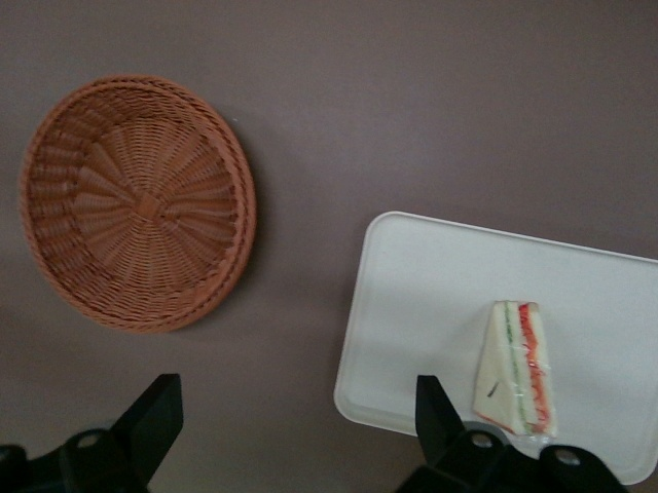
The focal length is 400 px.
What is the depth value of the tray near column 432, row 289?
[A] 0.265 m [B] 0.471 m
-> [B]
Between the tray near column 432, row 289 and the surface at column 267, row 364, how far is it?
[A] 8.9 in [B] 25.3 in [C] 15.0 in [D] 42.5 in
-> [A]
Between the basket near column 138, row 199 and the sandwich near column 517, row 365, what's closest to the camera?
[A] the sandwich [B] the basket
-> [A]
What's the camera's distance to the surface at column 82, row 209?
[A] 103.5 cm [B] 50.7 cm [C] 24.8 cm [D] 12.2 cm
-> [B]
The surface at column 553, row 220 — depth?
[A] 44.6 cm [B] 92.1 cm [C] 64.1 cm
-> [A]
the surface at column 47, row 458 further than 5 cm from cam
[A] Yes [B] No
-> [A]
